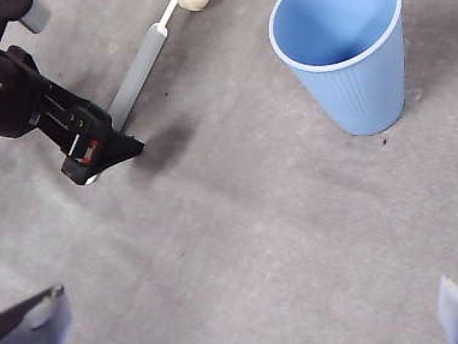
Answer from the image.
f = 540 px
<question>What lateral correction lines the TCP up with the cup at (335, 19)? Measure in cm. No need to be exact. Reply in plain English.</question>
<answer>The left/right displacement of the cup at (335, 19) relative to the tool tip is 5 cm right.</answer>
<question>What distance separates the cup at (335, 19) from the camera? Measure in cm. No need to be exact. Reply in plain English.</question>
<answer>The camera's distance to the cup at (335, 19) comes out to 38 cm.</answer>
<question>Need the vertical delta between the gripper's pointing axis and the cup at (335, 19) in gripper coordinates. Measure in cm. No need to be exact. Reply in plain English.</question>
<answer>In the tool frame, the cup at (335, 19)'s up/down displacement from the approach line is 5 cm up.</answer>
